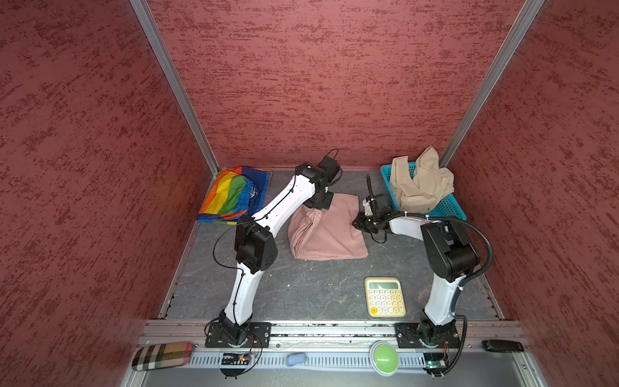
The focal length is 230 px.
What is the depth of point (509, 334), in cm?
77.7
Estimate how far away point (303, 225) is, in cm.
89.4
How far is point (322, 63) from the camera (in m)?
0.862
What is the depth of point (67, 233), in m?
0.524
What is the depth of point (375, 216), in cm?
80.6
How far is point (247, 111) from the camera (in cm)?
102.2
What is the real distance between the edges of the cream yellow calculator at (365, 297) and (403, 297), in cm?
13.3
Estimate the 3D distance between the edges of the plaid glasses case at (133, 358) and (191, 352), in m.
0.162
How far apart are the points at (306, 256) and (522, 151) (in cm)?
84.0
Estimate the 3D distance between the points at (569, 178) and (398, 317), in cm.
63.3
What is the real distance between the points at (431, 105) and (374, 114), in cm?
24.4
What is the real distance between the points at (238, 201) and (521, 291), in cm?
111.1
